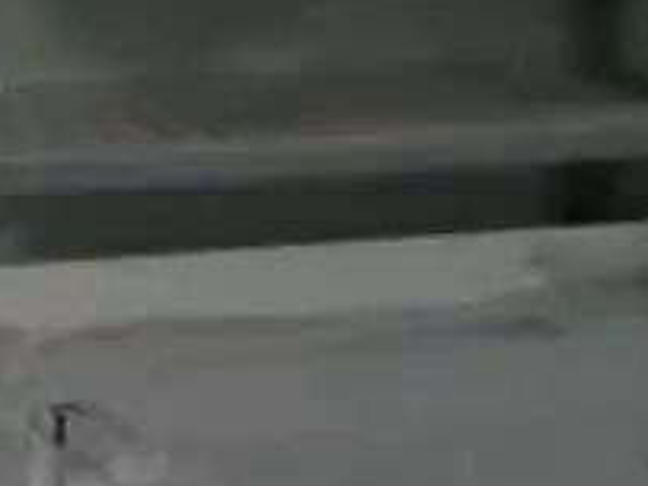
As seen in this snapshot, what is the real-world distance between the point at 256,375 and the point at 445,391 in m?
0.077

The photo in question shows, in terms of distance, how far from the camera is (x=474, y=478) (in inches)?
14.93

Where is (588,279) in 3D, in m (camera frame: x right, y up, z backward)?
(0.134, -0.021, -0.610)

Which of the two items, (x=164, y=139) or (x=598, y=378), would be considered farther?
(x=164, y=139)

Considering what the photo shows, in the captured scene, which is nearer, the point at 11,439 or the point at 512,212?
the point at 11,439

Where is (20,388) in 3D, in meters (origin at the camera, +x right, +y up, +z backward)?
(-0.129, -0.062, -0.436)

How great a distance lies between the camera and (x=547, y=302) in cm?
57.3

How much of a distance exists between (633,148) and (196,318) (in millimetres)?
933

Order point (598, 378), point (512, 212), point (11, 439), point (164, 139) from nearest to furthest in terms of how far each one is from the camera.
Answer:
point (11, 439) → point (598, 378) → point (164, 139) → point (512, 212)

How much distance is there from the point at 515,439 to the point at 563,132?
37.39 inches

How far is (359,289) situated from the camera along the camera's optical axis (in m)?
0.589

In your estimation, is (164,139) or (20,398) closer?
(20,398)

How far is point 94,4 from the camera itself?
1.461 metres

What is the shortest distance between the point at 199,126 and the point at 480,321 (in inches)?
30.95

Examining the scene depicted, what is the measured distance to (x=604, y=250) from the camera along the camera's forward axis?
2.215 ft

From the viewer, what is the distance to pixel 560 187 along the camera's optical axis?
1.734 meters

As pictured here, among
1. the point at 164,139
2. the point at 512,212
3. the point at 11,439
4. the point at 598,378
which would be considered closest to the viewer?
the point at 11,439

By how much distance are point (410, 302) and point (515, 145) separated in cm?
75.8

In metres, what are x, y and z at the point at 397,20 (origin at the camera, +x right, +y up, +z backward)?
(0.092, 0.315, -1.619)

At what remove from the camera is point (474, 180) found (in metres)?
1.684

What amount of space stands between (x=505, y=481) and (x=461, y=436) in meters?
0.036

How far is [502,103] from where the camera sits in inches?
56.58

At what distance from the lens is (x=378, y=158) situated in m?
1.246
